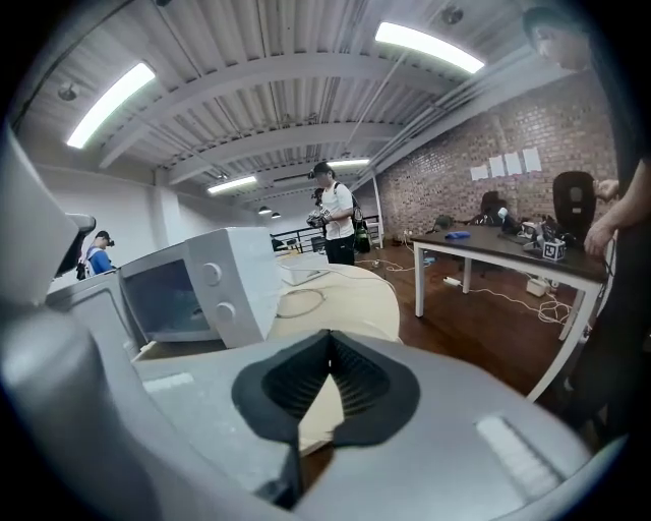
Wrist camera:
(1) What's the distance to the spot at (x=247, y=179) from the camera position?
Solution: 2.83 meters or so.
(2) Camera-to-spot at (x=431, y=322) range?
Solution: It's 1.07 meters away.
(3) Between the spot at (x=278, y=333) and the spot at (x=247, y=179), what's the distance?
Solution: About 3.52 meters.
